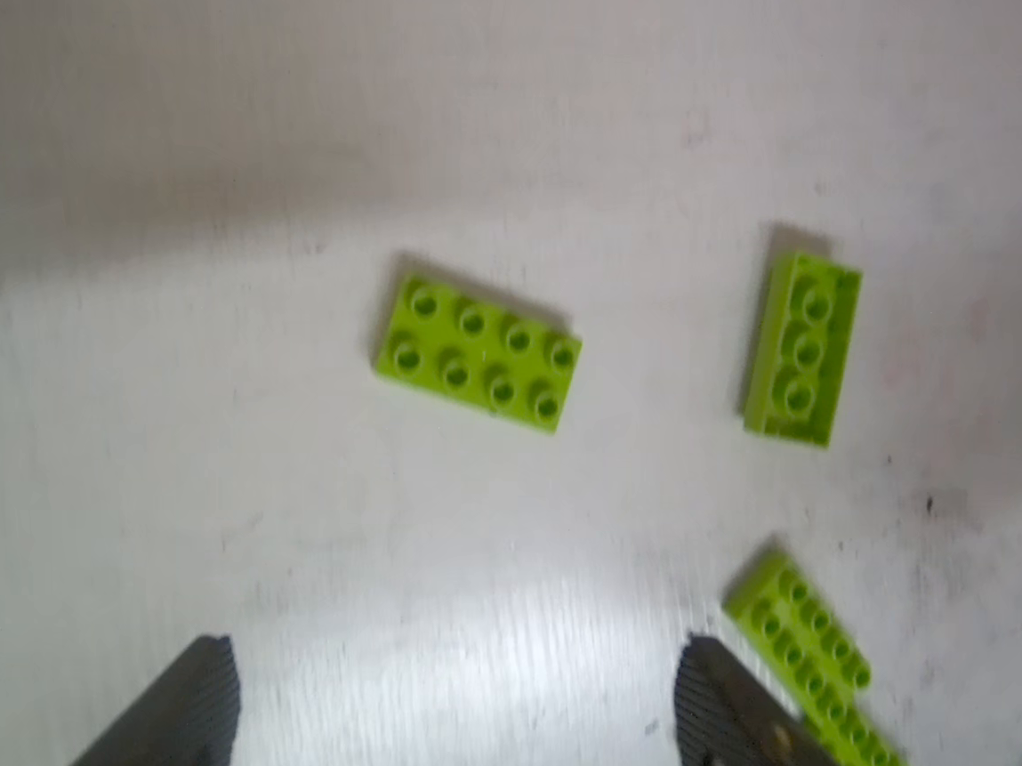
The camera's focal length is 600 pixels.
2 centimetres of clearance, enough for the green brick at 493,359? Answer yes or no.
no
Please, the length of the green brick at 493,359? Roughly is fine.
about 6 centimetres
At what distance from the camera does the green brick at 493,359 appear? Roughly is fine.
about 19 centimetres
